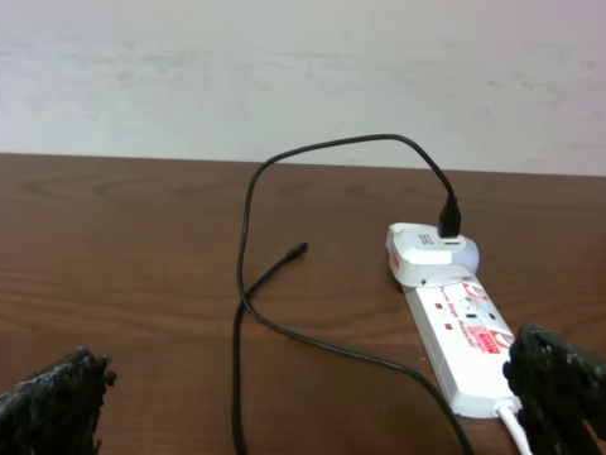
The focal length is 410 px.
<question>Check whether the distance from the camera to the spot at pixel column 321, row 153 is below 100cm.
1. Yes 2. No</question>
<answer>1</answer>
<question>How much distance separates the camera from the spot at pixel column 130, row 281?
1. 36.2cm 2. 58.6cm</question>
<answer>1</answer>
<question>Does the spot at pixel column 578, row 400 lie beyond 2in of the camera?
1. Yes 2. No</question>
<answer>1</answer>
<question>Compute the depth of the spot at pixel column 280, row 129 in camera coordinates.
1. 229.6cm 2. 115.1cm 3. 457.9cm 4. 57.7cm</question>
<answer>4</answer>
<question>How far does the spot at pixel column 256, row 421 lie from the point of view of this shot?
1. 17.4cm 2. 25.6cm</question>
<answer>2</answer>
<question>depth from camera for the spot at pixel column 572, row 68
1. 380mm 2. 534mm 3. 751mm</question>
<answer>2</answer>
